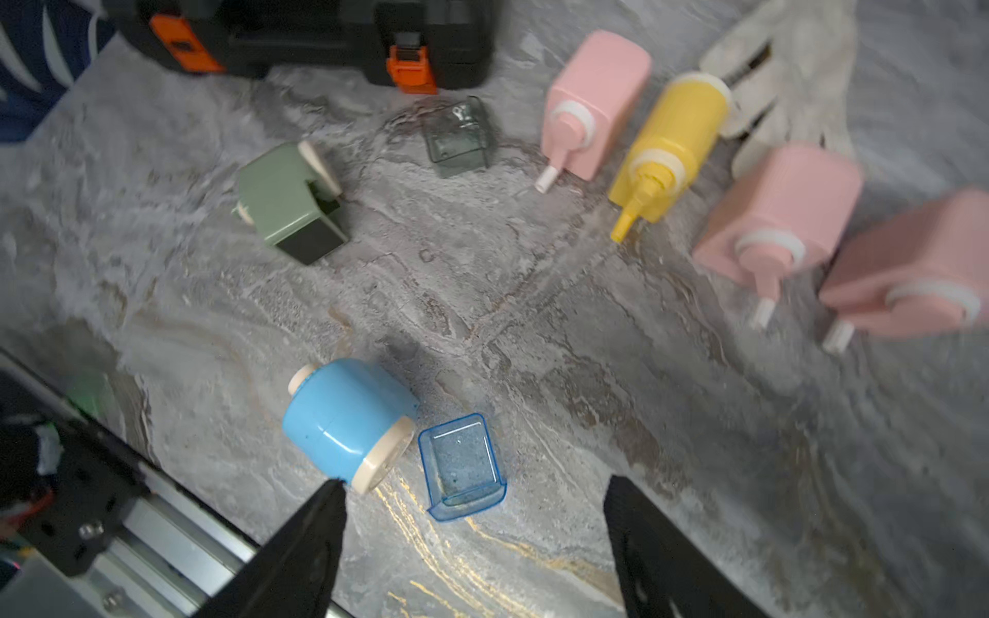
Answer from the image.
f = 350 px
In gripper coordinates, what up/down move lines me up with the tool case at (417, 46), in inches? up by 5.6
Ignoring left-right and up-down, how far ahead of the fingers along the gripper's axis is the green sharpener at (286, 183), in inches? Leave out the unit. 8.8
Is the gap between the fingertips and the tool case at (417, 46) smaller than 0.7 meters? yes
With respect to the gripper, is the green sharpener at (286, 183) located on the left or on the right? left
